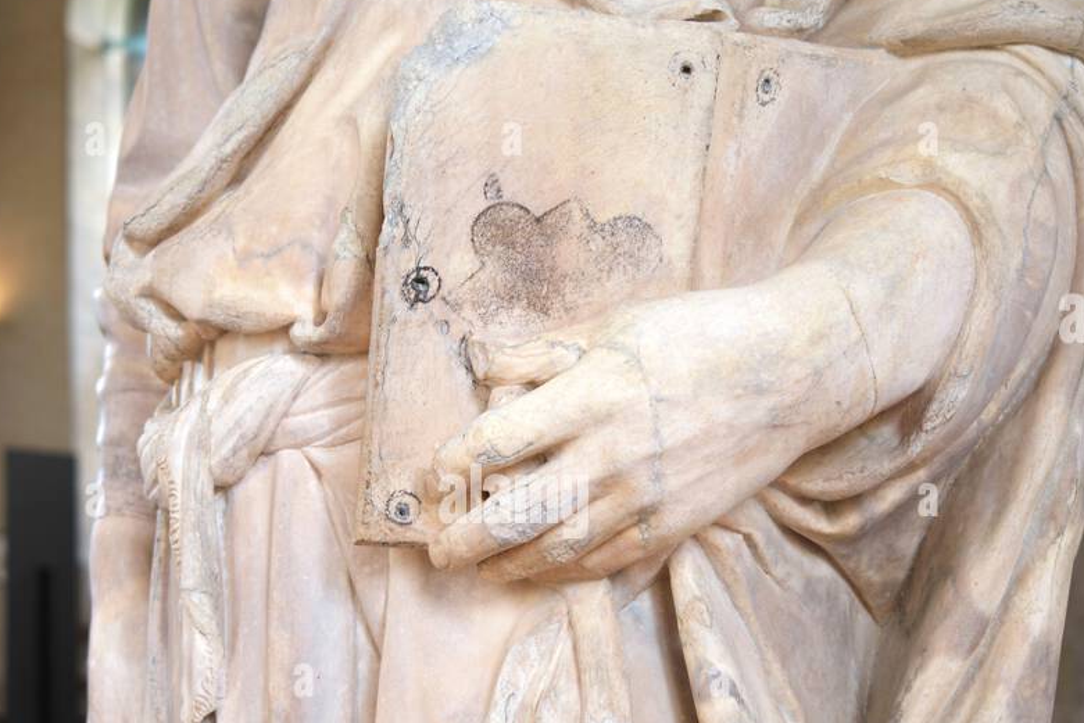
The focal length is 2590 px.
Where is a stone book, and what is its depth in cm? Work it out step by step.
Pixel: (569, 200)
Opposite edges: (368, 373), (789, 38)
Size in the image = sqrt((789 - 368)**2 + (373 - 38)**2) = 538 px
Physical size ~ 41.6 cm
Depth = focal length * physical size / size in the image = 2590 * 41.6 / 538 = 200.3 cm
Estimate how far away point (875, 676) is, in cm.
220.0
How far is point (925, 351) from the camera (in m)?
1.967
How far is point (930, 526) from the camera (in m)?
2.162
